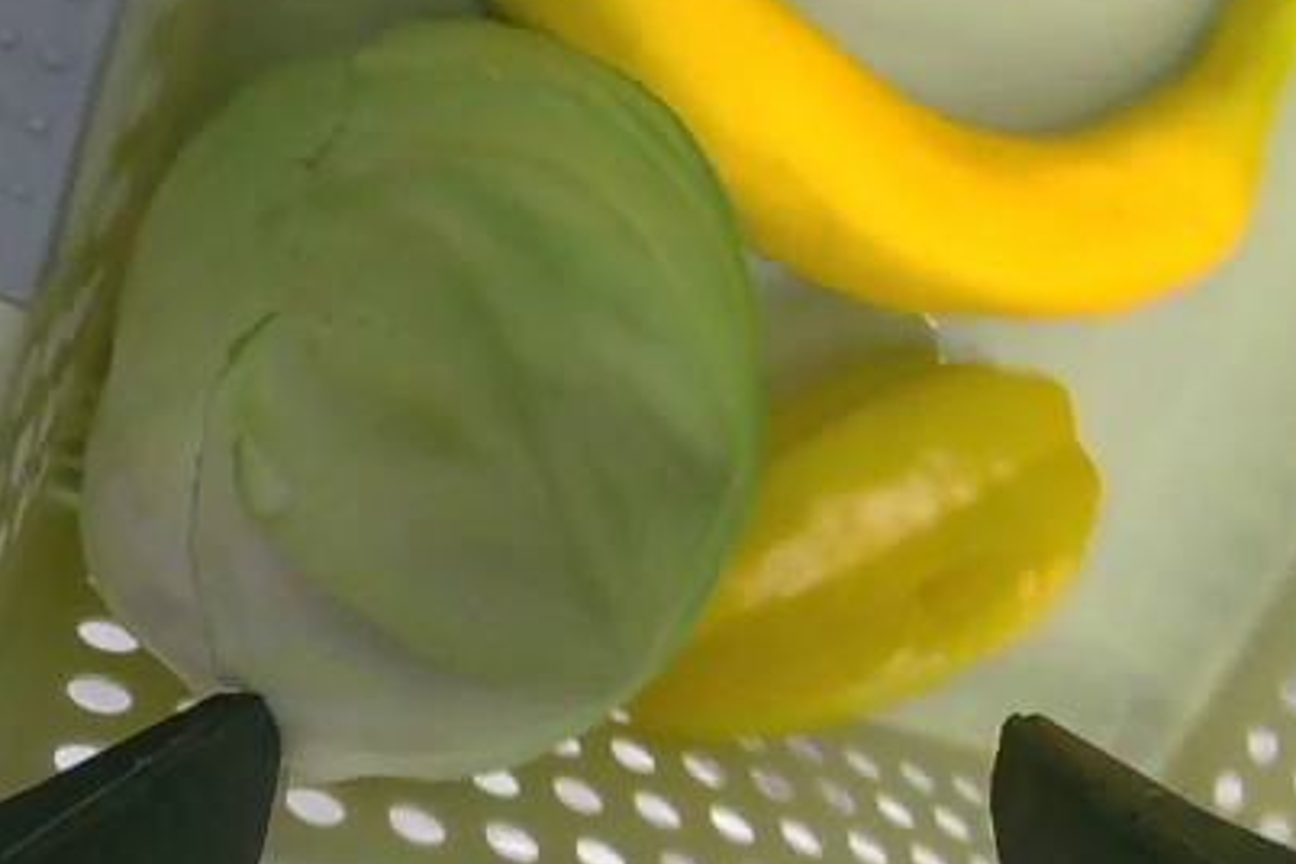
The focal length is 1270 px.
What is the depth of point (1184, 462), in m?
0.278
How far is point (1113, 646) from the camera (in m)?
0.296
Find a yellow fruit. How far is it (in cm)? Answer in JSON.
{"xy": [920, 520], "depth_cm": 22.3}
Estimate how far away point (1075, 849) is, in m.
0.117
